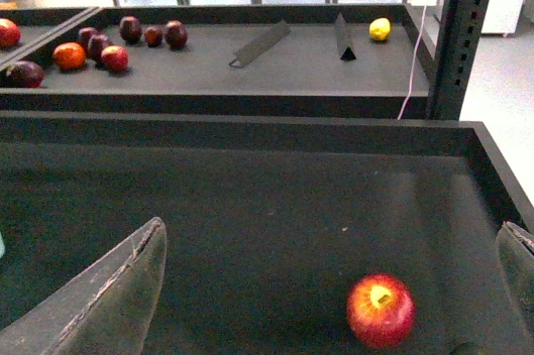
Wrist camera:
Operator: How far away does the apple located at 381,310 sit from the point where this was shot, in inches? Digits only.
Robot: 18.0
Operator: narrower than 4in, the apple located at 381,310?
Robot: Yes
